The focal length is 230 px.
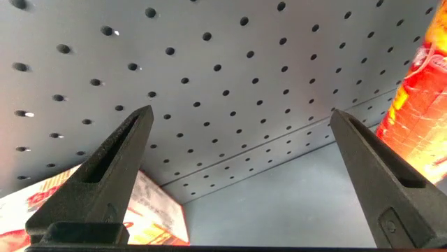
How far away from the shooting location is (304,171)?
0.900 ft

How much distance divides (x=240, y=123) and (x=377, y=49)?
0.441 feet

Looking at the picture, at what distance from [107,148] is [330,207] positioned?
233 millimetres

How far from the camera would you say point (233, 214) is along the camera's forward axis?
25.9 centimetres

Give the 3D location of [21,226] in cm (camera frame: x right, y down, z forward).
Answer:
(-12.2, 5.9, 13.7)

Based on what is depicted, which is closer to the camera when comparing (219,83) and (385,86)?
(219,83)

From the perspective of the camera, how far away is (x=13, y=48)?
11.3 centimetres

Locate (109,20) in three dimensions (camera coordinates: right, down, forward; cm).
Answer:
(-5.9, -5.6, 11.9)

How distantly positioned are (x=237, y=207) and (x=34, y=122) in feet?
0.667

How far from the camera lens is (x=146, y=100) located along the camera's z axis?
0.529ft

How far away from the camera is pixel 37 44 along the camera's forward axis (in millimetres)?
115

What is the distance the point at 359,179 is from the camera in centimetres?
9.9

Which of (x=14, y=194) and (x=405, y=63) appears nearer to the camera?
(x=14, y=194)

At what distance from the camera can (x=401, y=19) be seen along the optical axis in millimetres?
183

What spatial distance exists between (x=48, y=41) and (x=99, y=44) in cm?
2.4

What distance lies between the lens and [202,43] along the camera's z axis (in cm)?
14.6

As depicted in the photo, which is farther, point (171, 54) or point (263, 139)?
point (263, 139)
